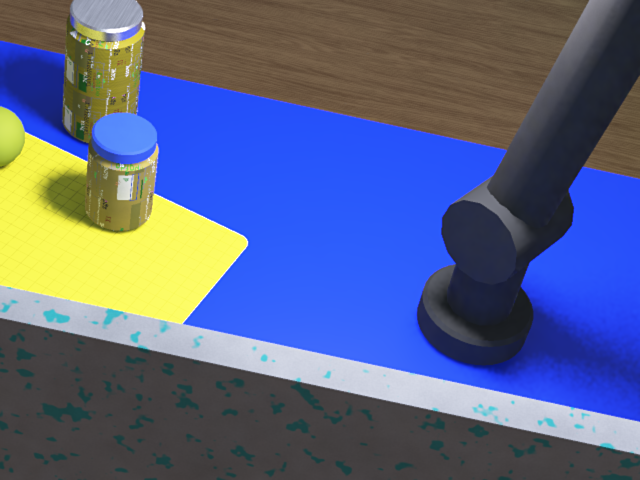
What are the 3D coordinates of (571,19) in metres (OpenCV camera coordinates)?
(0.625, -0.548, 3.376)

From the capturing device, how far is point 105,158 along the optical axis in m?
1.292

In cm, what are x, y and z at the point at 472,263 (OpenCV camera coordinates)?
(13.9, 2.1, 123.6)

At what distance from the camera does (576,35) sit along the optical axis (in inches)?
42.17

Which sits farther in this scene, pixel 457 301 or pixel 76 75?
pixel 76 75

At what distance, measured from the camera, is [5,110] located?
1.375m

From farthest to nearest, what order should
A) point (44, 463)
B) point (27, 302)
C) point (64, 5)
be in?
point (64, 5)
point (44, 463)
point (27, 302)

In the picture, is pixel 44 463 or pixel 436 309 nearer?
pixel 44 463

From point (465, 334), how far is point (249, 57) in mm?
1855

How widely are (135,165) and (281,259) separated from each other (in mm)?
178

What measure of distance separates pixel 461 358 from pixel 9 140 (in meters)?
0.498

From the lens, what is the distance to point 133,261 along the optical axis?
52.41 inches

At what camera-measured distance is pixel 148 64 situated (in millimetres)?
2969

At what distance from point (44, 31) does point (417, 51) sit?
0.853m

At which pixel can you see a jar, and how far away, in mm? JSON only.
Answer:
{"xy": [121, 171], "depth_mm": 1295}

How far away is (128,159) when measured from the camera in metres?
1.289

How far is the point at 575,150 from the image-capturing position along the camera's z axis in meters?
1.130

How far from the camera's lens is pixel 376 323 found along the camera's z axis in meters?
1.325
